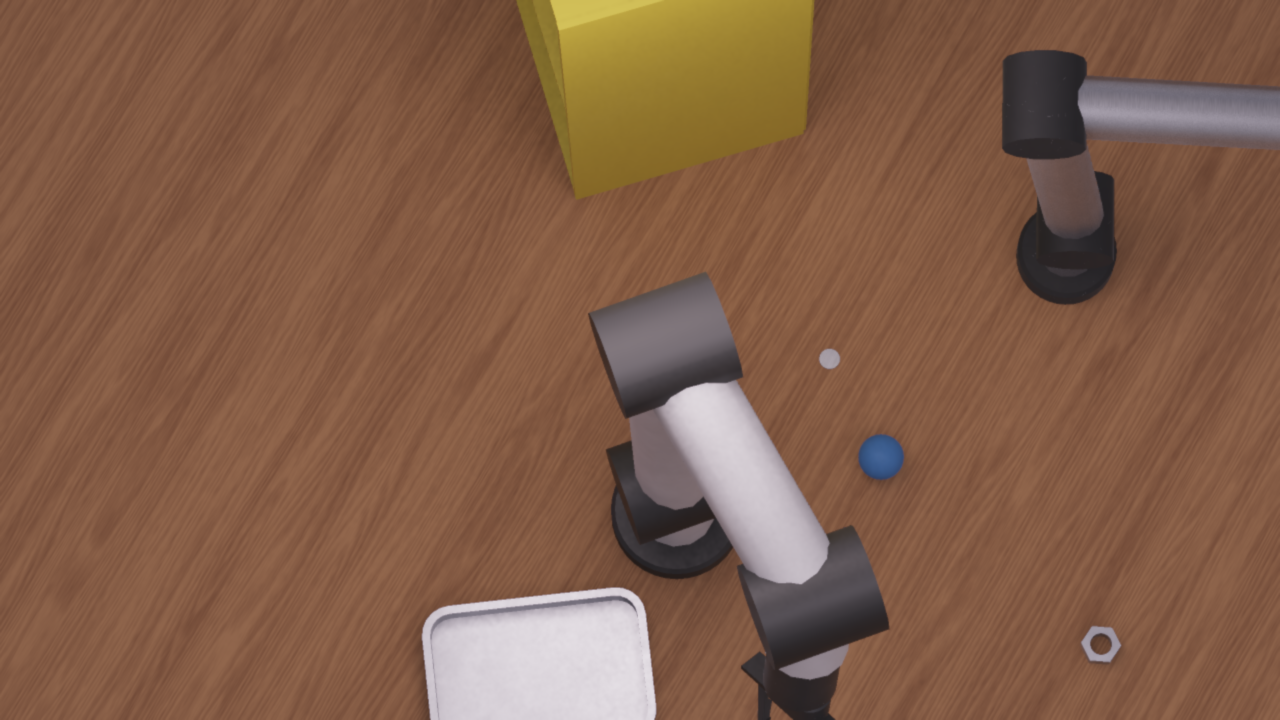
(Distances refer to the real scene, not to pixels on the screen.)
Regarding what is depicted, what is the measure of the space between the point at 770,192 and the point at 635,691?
49.7 centimetres

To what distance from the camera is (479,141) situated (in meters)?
5.059

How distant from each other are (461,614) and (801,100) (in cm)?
57.4

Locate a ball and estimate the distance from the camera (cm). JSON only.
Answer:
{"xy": [881, 457], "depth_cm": 494.3}

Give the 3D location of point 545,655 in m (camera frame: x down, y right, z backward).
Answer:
(0.276, -0.088, -4.945)

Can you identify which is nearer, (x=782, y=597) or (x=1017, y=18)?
(x=782, y=597)

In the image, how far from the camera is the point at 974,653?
4.944 m

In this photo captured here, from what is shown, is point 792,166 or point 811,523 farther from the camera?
point 792,166

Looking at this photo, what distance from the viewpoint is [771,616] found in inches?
172.06

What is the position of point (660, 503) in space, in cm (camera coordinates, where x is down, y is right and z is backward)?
(12.9, 1.8, -475.3)

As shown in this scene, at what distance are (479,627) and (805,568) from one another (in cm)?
65.0

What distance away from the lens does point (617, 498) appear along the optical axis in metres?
4.945

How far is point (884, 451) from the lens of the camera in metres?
4.943

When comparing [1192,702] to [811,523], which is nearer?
[811,523]

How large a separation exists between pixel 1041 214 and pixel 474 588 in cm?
63.6

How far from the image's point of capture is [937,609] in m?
4.953

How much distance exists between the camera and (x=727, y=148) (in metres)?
5.025

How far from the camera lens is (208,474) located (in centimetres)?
499.1
